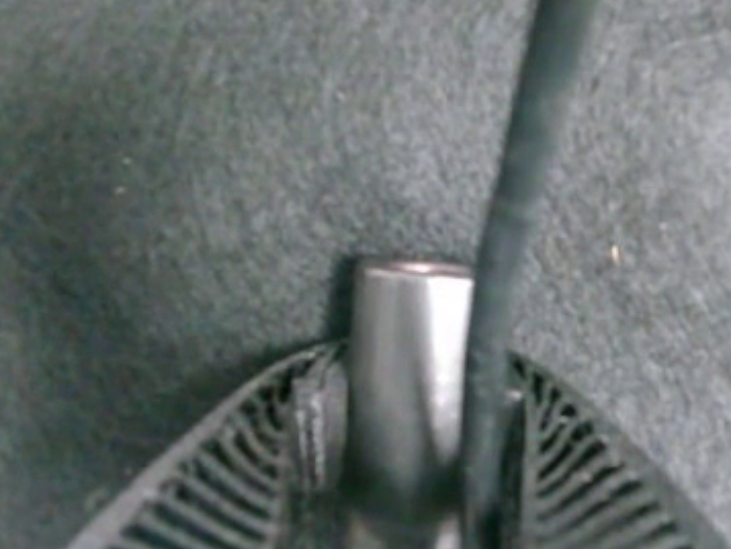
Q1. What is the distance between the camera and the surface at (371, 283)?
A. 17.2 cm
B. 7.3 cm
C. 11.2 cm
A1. C

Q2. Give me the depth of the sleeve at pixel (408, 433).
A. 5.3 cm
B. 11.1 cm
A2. B

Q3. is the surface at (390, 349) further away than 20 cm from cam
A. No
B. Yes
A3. A

